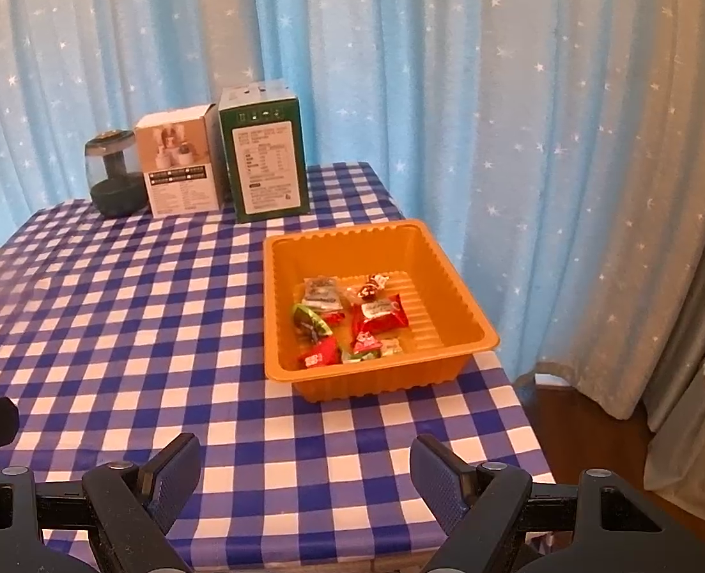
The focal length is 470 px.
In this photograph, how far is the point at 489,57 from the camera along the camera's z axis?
89.9 centimetres

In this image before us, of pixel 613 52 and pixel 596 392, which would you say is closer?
pixel 613 52

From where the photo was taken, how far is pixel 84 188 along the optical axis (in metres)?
1.19

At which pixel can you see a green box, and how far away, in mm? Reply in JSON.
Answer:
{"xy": [266, 158], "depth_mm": 748}

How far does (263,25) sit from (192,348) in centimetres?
75.8

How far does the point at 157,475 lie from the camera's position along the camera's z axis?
91 mm

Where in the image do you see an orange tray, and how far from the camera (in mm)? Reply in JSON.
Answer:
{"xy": [461, 295], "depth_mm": 493}

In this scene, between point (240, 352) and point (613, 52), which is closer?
point (240, 352)

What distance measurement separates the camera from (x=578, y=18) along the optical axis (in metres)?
0.82

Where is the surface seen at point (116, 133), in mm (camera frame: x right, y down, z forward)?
(-451, -309, 819)

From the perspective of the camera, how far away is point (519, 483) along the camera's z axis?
0.275 ft

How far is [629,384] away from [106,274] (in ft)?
4.55

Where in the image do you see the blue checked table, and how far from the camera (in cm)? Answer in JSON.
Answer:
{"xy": [116, 308], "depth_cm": 60.8}

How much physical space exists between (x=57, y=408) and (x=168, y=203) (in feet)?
1.60

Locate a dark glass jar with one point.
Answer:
[112,180]

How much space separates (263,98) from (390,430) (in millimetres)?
565

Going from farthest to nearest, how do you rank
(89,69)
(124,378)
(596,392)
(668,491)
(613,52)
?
(596,392)
(668,491)
(89,69)
(613,52)
(124,378)

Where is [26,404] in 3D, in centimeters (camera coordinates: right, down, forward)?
(-37.7, 13.2, 45.0)

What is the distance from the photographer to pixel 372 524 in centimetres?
34.0

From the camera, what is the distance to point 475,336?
0.45 meters

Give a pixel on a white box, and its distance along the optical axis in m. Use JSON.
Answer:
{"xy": [179, 167], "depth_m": 0.808}

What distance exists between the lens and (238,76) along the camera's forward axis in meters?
0.92
